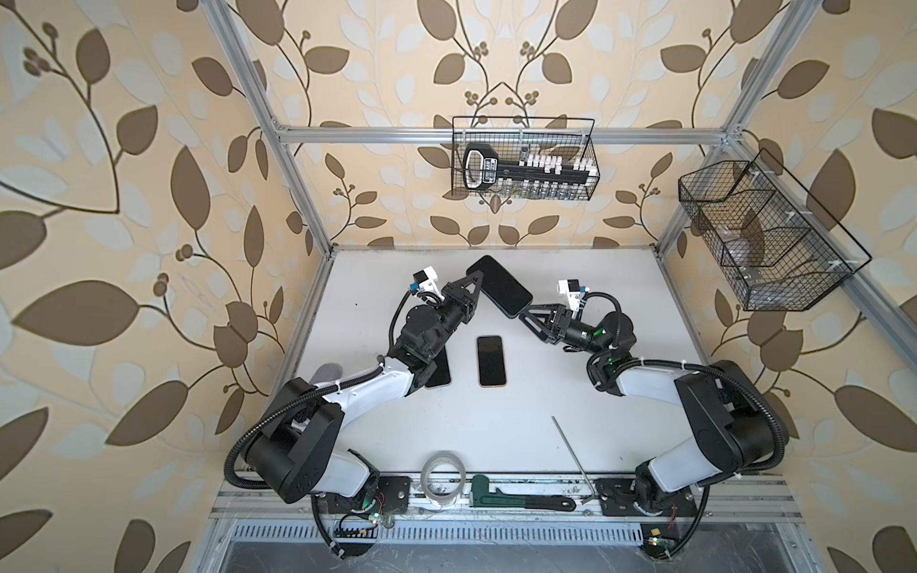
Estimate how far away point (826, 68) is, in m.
0.686
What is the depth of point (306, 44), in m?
0.792
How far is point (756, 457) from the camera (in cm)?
45.8
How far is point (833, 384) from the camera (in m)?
0.672
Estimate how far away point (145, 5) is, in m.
0.655
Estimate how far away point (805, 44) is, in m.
0.751
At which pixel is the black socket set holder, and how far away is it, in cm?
(542, 173), 83.5 cm
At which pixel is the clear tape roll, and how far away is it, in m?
(444, 456), 0.774 m
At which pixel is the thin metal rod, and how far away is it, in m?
(570, 450), 0.812 m
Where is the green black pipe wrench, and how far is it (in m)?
(481, 495), 0.740 m
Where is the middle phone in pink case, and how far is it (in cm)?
(492, 362), 94.7 cm
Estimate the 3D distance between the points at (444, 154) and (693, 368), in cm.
78.6
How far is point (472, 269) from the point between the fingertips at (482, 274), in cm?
2.6
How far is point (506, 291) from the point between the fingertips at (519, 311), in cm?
5.8
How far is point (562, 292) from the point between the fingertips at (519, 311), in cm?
10.3
